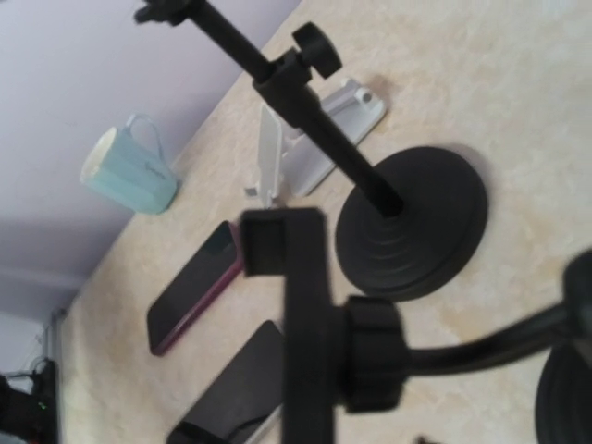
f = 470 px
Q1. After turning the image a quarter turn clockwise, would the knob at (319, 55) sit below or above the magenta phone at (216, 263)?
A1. below

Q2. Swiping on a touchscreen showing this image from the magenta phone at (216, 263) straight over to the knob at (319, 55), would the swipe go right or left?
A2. right

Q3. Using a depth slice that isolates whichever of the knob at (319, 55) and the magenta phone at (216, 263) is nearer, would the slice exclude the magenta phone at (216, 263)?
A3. yes

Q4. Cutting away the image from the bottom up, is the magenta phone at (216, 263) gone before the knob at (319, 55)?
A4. yes

